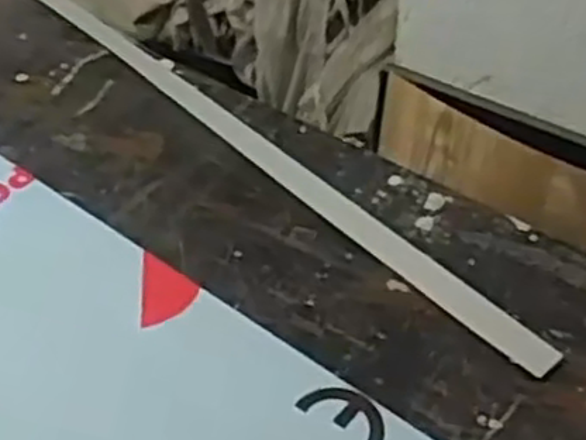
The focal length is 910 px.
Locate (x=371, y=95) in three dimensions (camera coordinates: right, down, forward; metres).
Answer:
(0.108, -0.173, 1.254)

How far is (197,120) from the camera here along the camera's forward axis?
1096 mm

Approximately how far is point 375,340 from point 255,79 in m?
0.62

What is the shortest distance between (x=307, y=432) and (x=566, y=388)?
0.760 ft

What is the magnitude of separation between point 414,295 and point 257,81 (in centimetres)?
59.1

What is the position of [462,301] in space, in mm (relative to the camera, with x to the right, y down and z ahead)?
(163, 77, 877)

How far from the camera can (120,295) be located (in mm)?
918

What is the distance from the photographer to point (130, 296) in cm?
91.6

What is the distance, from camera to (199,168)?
3.410 feet

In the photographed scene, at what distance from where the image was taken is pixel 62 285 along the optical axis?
93.6 centimetres

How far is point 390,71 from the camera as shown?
105.0 centimetres

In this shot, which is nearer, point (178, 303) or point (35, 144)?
point (178, 303)

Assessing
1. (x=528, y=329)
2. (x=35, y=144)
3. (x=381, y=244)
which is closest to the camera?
(x=528, y=329)

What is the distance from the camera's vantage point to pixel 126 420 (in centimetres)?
81.6

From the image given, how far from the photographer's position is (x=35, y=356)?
87.4cm

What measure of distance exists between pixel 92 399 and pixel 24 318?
0.13 m

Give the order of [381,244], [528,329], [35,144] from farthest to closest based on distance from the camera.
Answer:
[35,144] → [381,244] → [528,329]

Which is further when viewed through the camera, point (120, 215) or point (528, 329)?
point (120, 215)

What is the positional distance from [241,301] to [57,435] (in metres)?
0.21

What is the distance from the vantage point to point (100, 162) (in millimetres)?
1061

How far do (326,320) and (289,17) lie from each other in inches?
23.35

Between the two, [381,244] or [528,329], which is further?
[381,244]

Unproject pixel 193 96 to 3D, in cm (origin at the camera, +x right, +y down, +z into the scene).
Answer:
(-12.5, -15.5, 113.3)
